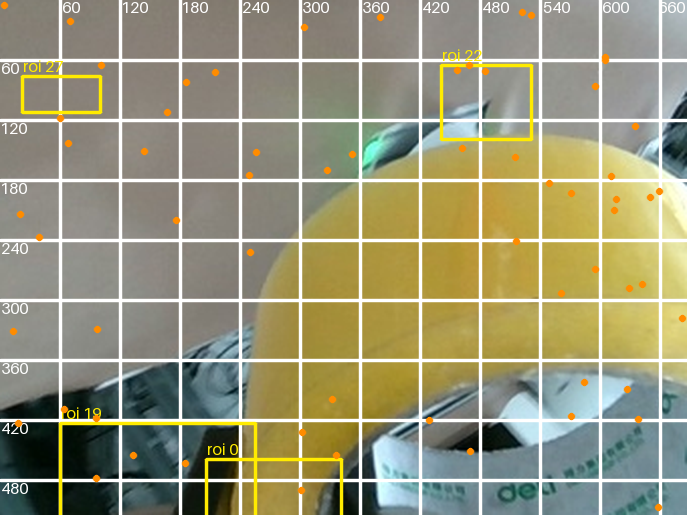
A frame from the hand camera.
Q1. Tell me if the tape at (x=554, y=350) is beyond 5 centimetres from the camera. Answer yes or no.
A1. yes

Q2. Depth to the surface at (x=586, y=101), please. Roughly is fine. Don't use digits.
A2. one hundred eighteen centimetres

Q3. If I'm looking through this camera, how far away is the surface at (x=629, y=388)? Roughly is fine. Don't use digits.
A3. nineteen centimetres

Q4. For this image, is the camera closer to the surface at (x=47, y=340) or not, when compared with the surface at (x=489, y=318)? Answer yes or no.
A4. no

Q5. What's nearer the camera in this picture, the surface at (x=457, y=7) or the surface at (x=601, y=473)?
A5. the surface at (x=601, y=473)

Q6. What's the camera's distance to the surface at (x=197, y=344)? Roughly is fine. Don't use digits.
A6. ninety-five centimetres

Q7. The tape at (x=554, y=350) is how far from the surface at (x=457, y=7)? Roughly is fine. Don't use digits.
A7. seventy-seven centimetres

